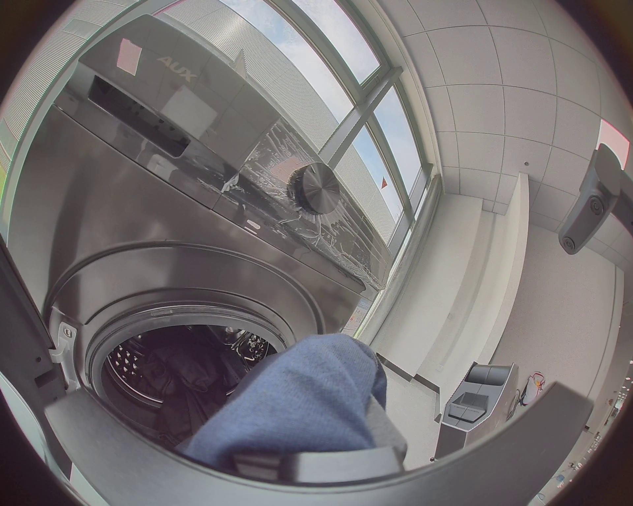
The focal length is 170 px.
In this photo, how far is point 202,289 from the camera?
0.507 feet

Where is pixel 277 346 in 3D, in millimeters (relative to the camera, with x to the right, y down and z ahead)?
(-58, 142, 232)

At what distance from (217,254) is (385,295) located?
2133 mm

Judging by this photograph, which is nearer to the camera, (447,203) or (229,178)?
(229,178)

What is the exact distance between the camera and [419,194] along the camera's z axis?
2069mm

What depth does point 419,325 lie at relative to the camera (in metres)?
1.90

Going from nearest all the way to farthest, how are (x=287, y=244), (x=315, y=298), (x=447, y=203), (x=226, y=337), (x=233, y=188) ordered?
1. (x=233, y=188)
2. (x=287, y=244)
3. (x=315, y=298)
4. (x=226, y=337)
5. (x=447, y=203)

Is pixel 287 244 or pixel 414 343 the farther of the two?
pixel 414 343

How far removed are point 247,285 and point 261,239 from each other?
0.06 metres

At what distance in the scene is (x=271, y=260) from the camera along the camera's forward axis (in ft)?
0.60

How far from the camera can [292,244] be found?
0.636 feet

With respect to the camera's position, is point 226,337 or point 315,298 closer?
point 315,298

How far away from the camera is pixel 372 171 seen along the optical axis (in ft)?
4.71

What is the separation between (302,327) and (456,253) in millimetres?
2590

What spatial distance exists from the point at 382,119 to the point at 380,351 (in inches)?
106.22

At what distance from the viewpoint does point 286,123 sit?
0.498 feet

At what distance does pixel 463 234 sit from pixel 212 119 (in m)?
2.88

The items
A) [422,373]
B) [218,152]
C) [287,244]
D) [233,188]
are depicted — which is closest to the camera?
[218,152]

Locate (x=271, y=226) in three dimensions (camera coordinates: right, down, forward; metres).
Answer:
(-0.046, -0.026, 0.170)

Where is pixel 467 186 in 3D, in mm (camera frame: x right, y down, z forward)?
(2270, -982, 1914)

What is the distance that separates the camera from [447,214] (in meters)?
2.17

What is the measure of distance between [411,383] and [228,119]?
2729 mm

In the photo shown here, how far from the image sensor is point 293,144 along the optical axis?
0.16 metres
